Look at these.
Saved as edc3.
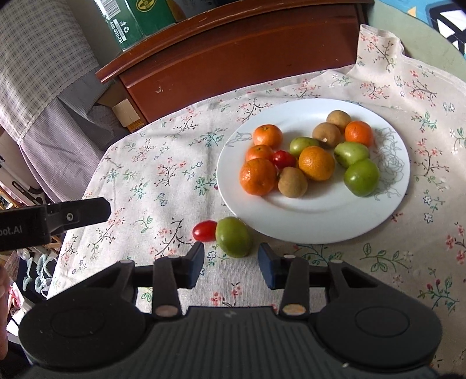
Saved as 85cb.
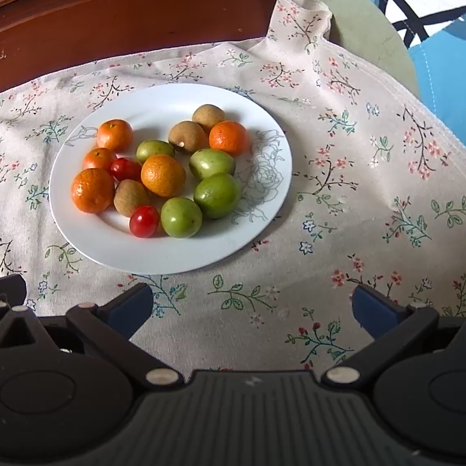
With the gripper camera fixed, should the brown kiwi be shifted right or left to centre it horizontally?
right
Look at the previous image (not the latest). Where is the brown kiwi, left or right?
right
